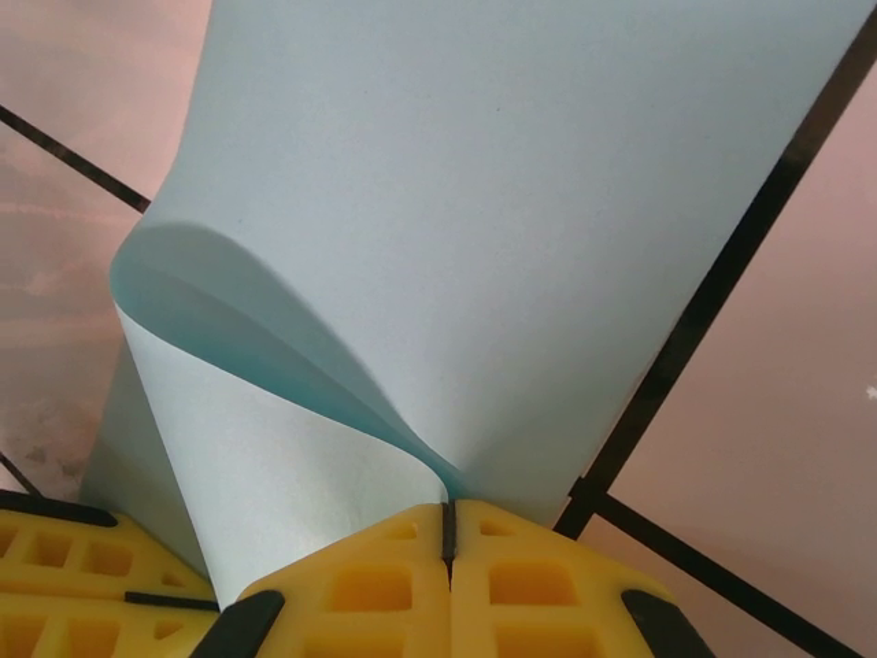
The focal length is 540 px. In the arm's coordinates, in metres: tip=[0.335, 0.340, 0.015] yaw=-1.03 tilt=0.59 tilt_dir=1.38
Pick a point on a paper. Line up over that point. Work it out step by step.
Paper: at (433, 225)
Spot straight below the gripper: (458, 527)
Error right in the image ≈ -0.002 m
Error up in the image ≈ 0.053 m
Image right, in the arm's axes = (cos(yaw), sin(yaw)) = (cos(-1.03), sin(-1.03)) = (0.515, -0.857)
Image up, in the arm's axes = (-sin(yaw), cos(yaw)) = (0.857, 0.515)
Move = error right × image right + error up × image up = -0.002 × (0.515, -0.857) + 0.053 × (0.857, 0.515) = (0.044, 0.029) m
New position = tip + move = (0.335, 0.340) + (0.044, 0.029) = (0.379, 0.369) m
Length of the move = √(0.044² + 0.029²) = 0.053 m
Already lined up (within 0.02 m)? 0.053 ≥ 0.02, so no
